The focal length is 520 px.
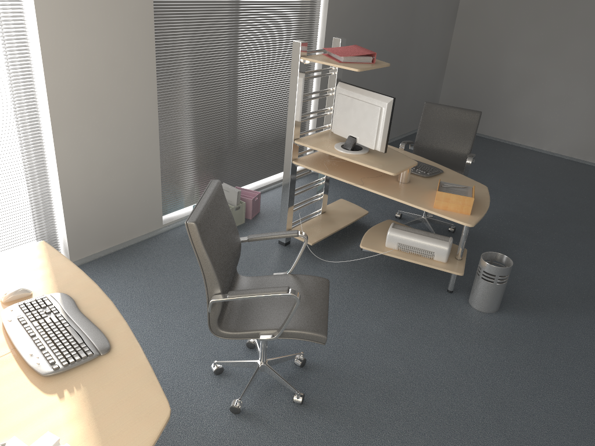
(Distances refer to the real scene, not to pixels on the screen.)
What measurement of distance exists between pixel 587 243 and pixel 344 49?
286cm

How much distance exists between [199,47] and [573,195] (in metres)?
4.28

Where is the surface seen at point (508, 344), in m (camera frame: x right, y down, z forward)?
(1.33, 0.77, 3.25)

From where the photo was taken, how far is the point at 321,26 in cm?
500

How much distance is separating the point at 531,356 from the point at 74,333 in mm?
2627

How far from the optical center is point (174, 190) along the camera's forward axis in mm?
4248

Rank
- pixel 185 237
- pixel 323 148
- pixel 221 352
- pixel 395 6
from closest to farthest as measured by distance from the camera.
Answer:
pixel 221 352 < pixel 323 148 < pixel 185 237 < pixel 395 6

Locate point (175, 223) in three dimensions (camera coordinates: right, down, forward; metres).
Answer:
(-1.01, 0.00, 4.28)

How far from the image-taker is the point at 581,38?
632cm

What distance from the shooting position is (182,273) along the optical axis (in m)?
3.67

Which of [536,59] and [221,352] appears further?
[536,59]

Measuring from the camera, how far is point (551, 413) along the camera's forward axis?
2760 mm

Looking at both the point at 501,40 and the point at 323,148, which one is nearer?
the point at 323,148

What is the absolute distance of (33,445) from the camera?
148cm

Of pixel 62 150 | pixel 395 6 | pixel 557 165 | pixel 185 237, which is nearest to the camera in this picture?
pixel 62 150

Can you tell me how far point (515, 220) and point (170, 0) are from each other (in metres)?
3.60

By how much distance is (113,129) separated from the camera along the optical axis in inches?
139

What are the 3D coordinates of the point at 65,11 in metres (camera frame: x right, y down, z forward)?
(-1.35, -1.23, 3.00)

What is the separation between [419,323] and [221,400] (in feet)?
4.66

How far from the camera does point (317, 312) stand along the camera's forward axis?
2486mm

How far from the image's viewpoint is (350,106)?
3.57 meters

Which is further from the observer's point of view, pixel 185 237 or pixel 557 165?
pixel 557 165

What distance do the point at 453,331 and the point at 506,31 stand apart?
5.10 metres
